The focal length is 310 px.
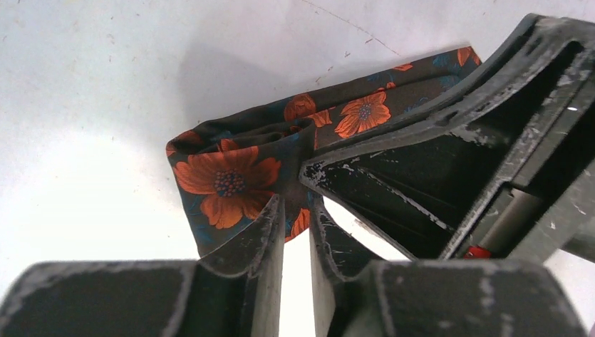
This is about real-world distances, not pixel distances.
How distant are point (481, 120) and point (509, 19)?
9.08 inches

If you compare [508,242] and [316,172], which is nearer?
[508,242]

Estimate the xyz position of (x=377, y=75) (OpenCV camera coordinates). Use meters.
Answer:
(0.056, -0.065, 0.213)

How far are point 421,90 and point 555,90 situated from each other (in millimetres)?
147

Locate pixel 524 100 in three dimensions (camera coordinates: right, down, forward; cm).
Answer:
(7.0, -2.1, 9.3)

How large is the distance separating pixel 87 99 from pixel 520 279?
0.18 meters

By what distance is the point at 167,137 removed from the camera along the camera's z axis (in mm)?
171

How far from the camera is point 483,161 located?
0.11 meters

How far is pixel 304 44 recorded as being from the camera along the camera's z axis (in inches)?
7.49

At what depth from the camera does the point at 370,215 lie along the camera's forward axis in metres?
0.15

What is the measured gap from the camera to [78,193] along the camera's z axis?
0.524ft

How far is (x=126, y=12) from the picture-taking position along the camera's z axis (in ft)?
0.48

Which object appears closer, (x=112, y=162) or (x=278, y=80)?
(x=112, y=162)

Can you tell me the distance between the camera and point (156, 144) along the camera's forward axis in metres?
0.17

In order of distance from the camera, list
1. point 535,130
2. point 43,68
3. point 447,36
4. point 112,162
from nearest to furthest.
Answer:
point 535,130, point 43,68, point 112,162, point 447,36

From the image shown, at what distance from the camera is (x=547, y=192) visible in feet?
0.32

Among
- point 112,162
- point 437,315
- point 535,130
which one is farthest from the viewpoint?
point 112,162

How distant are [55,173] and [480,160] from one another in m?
0.19

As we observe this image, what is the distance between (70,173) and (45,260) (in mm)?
51

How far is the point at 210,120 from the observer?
0.18 m

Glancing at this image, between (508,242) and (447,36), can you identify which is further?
(447,36)

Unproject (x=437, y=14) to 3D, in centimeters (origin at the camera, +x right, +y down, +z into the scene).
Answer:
(10.5, -11.5, 22.7)

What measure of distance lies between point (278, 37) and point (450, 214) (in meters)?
0.14
